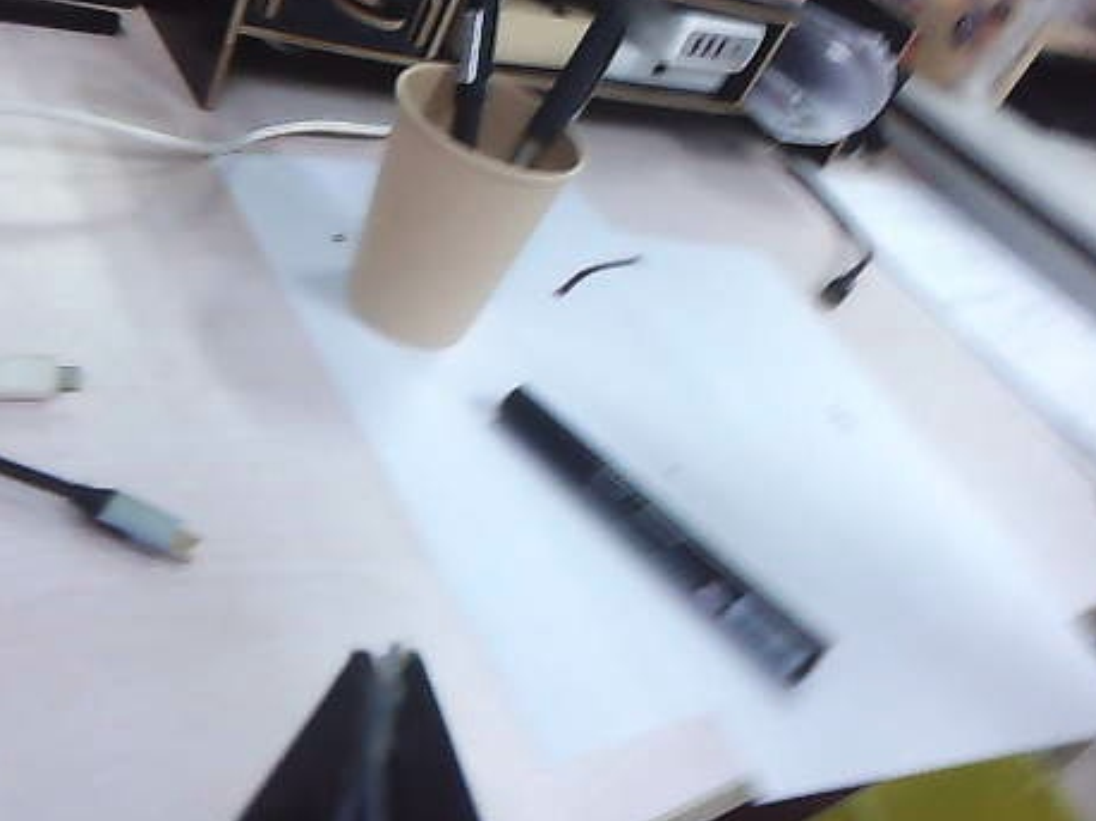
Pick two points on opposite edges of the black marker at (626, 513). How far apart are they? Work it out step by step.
Real span ~ 13.6 cm
Edge pixels: (501, 407), (809, 669)
Span in pixels = sqrt((809 - 501)**2 + (669 - 407)**2) = 404 px
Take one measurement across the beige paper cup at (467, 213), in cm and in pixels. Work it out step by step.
Real span ~ 11.1 cm
Edge pixels: (436, 345), (501, 75)
Span in pixels = sqrt((501 - 436)**2 + (345 - 75)**2) = 278 px
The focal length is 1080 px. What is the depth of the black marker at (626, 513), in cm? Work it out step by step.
Depth = focal length * real span / span in pixels = 1080 * 13.6 / 404 = 36.4 cm
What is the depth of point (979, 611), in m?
0.434
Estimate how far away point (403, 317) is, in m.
0.418
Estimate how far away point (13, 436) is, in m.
0.315
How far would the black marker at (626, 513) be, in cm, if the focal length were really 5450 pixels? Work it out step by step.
Depth = focal length * real span / span in pixels = 5450 * 13.6 / 404 = 183.5 cm
